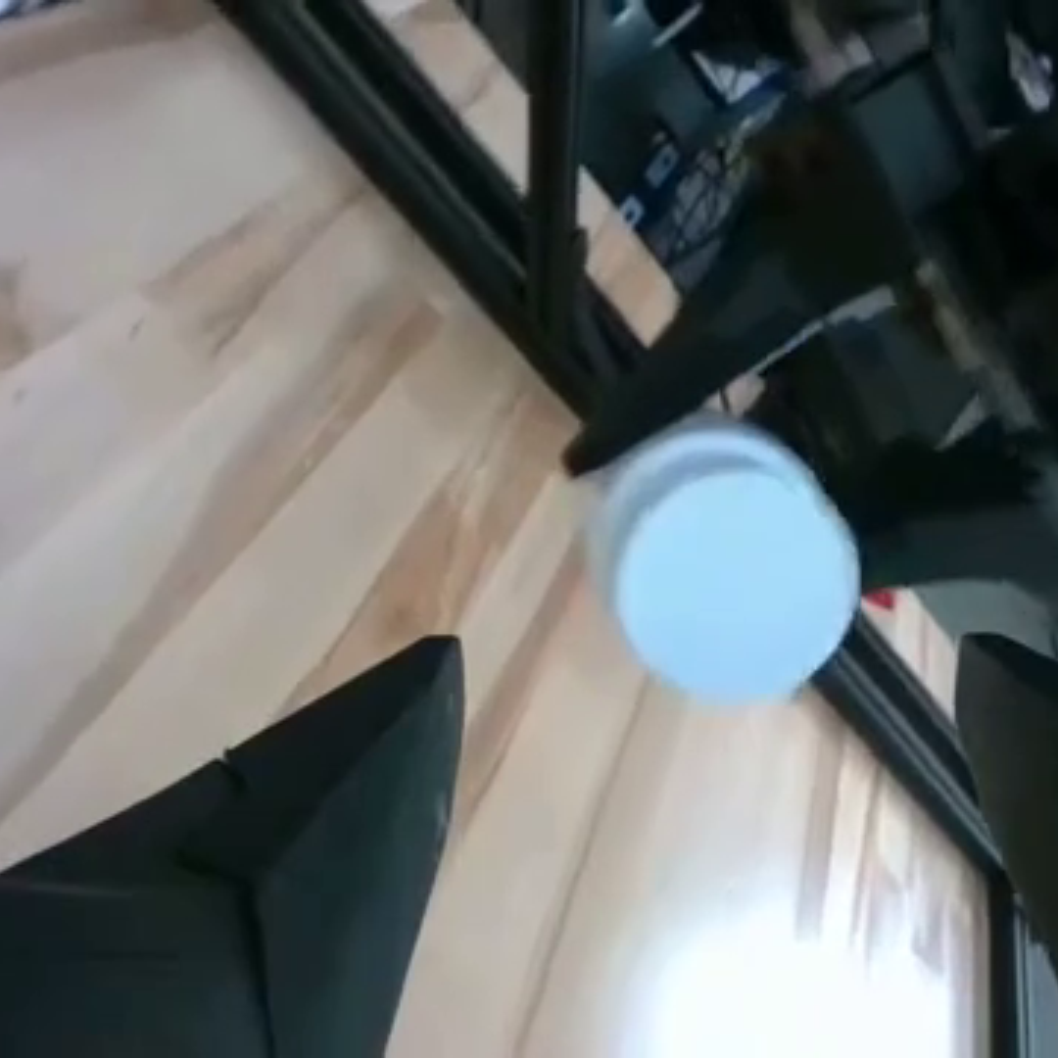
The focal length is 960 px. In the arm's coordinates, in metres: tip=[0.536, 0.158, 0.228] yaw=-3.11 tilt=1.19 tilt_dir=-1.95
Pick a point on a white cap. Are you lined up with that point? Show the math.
White cap: pixel (724, 556)
Going straight down, the gripper lands at: (26, 996)
Gap right in the image ≈ 0.012 m
Gap up in the image ≈ 0.030 m
Image right, in the arm's axes = (cos(yaw), sin(yaw)) = (cos(-3.11), sin(-3.11)) = (-1.000, -0.032)
Image up, in the arm's axes = (-sin(yaw), cos(yaw)) = (0.032, -1.000)
Move = gap right · image right + gap up · image up = 0.012 · (-1.000, -0.032) + 0.030 · (0.032, -1.000) = (-0.011, -0.030) m
New position = tip + move = (0.536, 0.158) + (-0.011, -0.030) = (0.525, 0.128) m
Length of the move = √((-0.011)² + (-0.030)²) = 0.032 m
Lined up (within 0.02 m)? 0.032 ≥ 0.02, so no
